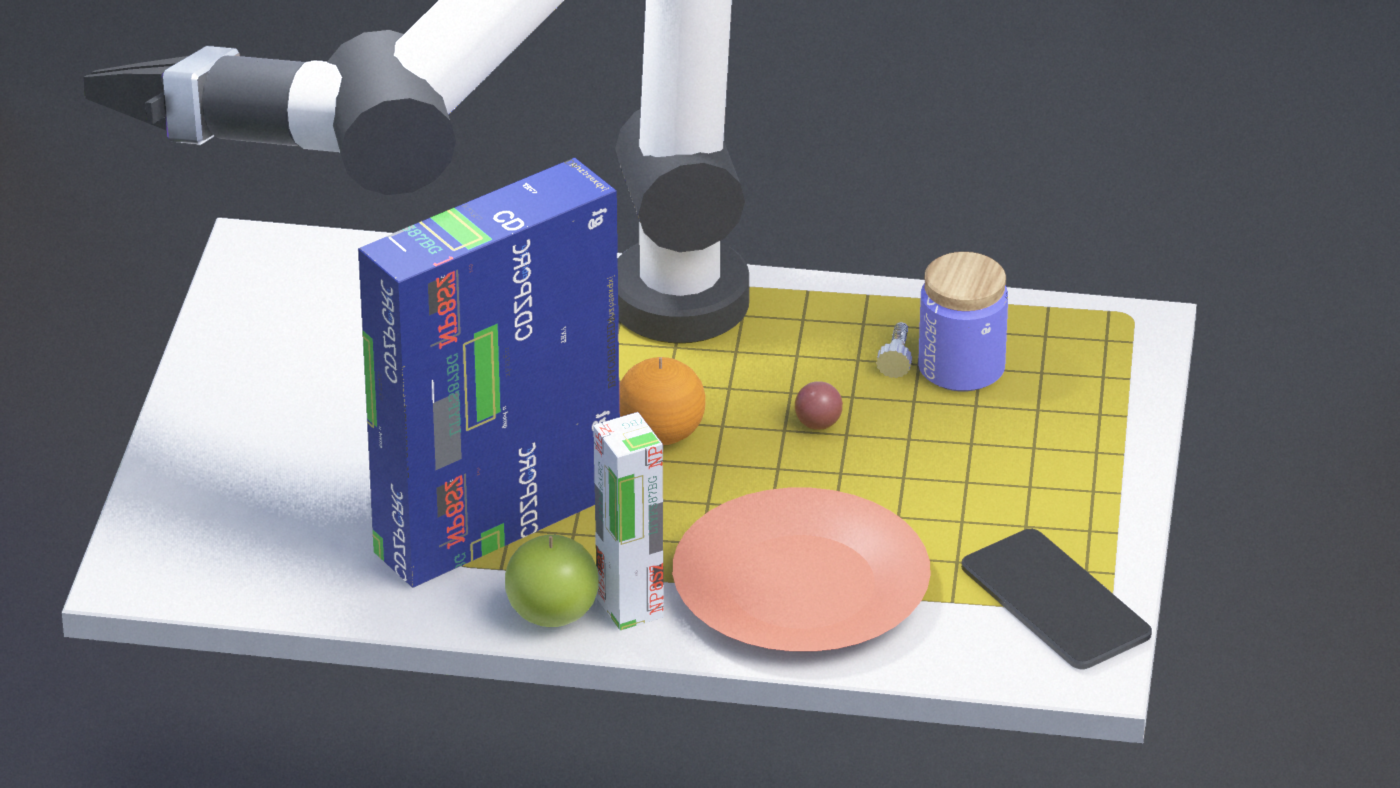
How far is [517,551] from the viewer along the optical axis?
3.927 meters

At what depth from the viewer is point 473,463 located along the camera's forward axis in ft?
12.953

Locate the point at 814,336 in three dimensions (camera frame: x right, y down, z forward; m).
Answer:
(0.097, -0.049, 4.243)

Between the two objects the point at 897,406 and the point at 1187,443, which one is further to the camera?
the point at 1187,443

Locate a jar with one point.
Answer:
(963, 322)

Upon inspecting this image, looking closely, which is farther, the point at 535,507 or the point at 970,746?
the point at 970,746

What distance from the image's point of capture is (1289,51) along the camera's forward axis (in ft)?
19.215

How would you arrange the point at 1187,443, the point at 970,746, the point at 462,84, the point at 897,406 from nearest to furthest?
the point at 462,84 → the point at 897,406 → the point at 970,746 → the point at 1187,443

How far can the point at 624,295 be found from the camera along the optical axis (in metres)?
4.233

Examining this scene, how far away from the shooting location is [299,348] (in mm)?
4233

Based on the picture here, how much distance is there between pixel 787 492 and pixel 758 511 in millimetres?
31

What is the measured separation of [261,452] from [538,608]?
338mm

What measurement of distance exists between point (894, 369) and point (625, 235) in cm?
140.6

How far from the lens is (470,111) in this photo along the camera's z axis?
576.0cm

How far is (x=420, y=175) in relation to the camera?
12.776 feet

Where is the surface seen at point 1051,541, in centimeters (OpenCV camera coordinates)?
(28.0, 11.8, 401.2)

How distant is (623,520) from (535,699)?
1095 millimetres

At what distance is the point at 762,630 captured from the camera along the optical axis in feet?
12.864

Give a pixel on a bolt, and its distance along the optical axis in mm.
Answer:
(895, 354), 4181 mm
